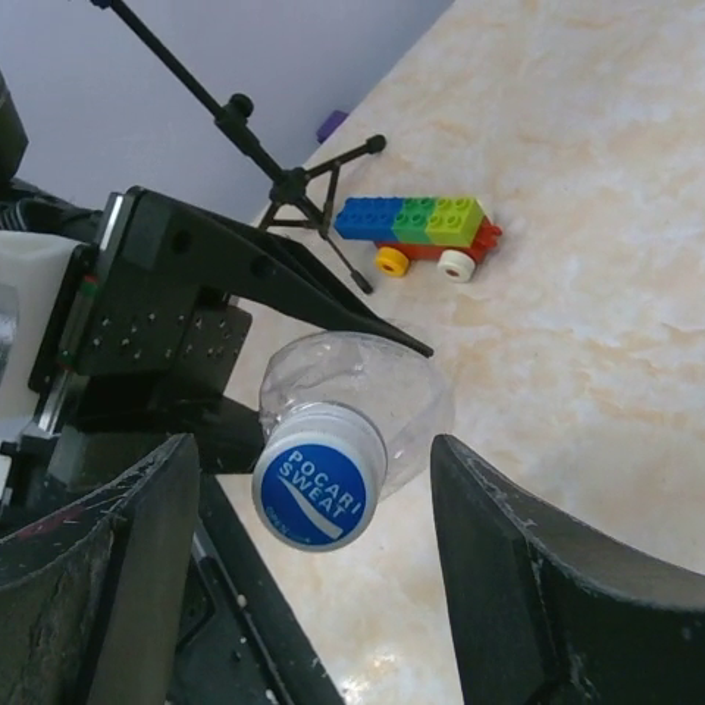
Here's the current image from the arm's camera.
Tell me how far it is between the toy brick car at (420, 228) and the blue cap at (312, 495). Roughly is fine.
~15 in.
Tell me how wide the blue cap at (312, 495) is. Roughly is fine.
~1 in.
